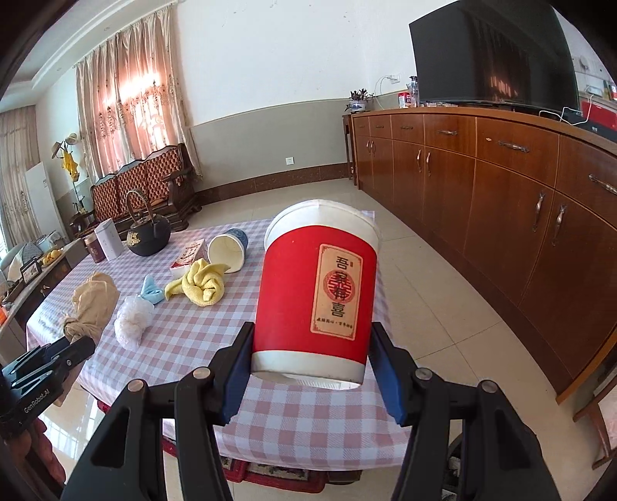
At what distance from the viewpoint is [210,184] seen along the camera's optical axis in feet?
8.287

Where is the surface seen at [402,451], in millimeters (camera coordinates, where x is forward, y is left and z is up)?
(148, -80, -162)

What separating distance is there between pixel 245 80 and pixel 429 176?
2.229 metres

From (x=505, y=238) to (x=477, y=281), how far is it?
0.912ft

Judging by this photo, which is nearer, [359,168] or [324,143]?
[359,168]

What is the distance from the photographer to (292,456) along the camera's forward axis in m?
0.164

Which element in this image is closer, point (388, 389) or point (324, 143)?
point (388, 389)

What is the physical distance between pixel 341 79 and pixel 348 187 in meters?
1.322

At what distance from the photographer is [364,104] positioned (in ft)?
6.628

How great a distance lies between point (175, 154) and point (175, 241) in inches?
86.87

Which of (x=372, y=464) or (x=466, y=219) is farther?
(x=466, y=219)

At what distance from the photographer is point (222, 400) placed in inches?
2.49

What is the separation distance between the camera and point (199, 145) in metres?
2.251

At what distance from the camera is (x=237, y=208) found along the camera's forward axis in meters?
2.282

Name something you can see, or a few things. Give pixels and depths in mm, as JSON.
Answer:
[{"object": "red cup", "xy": [316, 285], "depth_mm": 95}]

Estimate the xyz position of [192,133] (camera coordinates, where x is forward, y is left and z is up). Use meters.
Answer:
(2.155, 1.355, 1.519)

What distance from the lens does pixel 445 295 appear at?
0.905 meters

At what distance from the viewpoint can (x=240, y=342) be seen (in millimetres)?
93
